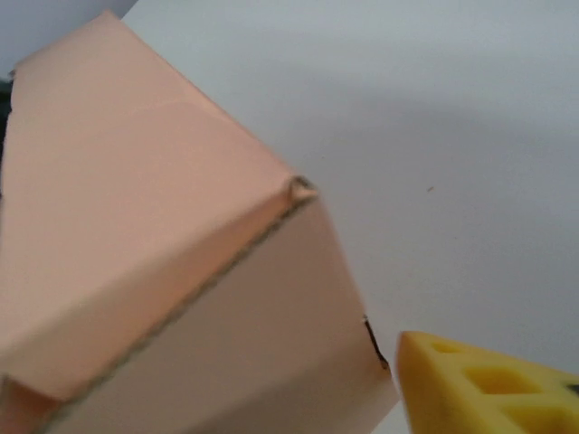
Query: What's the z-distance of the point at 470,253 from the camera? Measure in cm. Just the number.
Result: 22.3
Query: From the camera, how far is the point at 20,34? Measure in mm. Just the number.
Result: 517
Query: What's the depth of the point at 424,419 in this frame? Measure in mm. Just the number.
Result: 70
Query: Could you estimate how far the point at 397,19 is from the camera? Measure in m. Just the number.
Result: 0.352
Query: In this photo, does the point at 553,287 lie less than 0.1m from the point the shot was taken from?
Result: no
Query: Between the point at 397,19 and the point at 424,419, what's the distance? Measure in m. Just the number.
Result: 0.378
